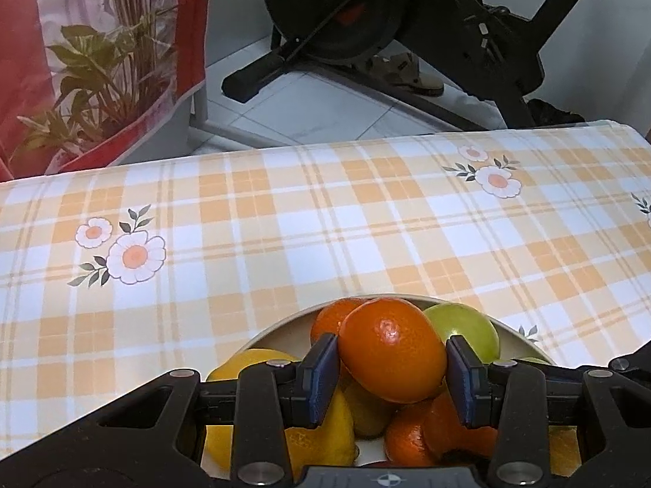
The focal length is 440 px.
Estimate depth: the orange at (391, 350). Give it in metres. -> The camera is 0.137 m from the orange at (391, 350).
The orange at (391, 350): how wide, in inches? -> That'd be about 1.2 in.
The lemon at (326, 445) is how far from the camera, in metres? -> The camera is 0.139 m from the lemon at (326, 445).
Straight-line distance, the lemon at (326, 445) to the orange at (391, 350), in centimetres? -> Roughly 4.2 cm in a straight line.
